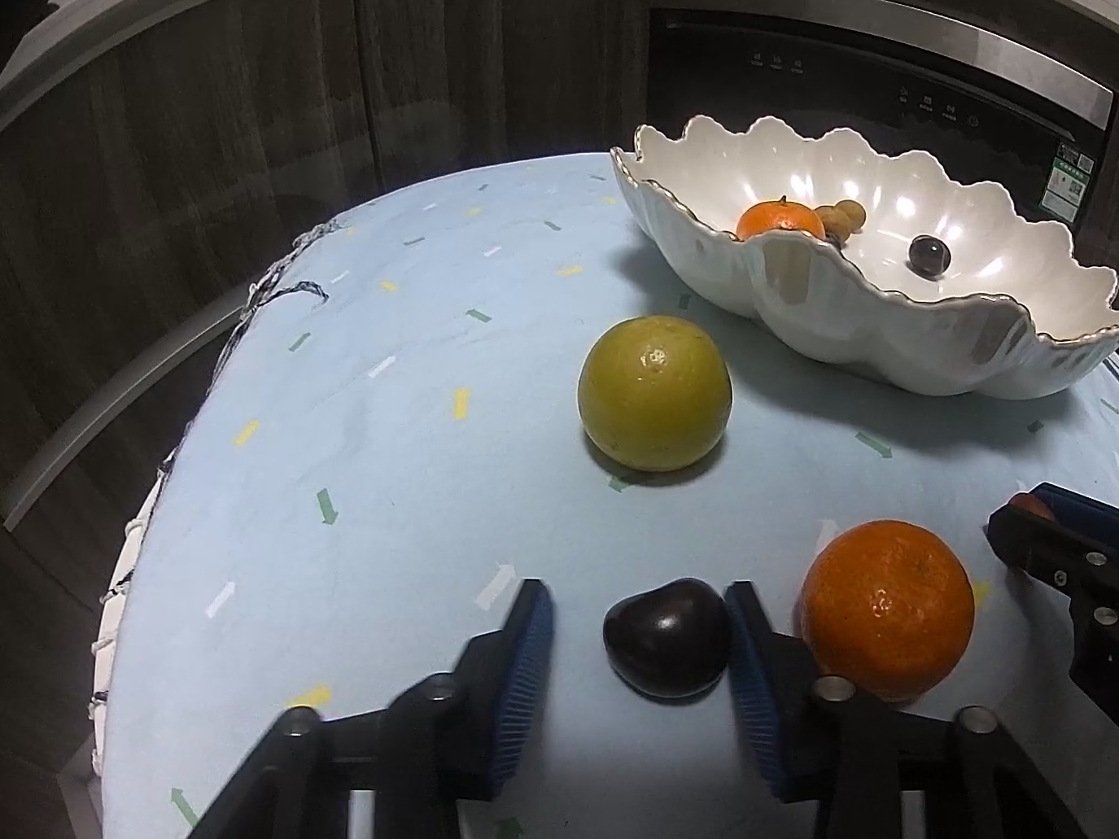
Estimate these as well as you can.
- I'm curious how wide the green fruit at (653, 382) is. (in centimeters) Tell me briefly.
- The real-world width of the green fruit at (653, 382) is close to 4.6 cm.
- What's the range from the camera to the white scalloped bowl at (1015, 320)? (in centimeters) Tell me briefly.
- The range from the camera to the white scalloped bowl at (1015, 320) is 11.3 cm.
